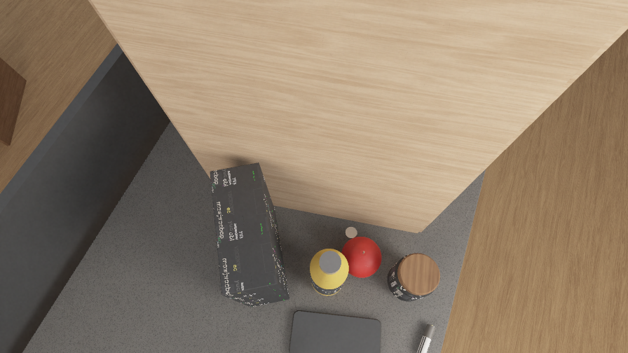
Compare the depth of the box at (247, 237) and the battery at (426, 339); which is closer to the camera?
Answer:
the box
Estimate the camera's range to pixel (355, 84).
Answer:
0.329 m
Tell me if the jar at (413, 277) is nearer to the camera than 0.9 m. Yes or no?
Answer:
yes
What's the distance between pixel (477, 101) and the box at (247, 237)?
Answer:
0.303 m
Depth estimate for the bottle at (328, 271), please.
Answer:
0.500 m
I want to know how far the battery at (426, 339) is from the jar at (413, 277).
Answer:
0.123 m
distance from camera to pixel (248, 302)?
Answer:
0.569 m
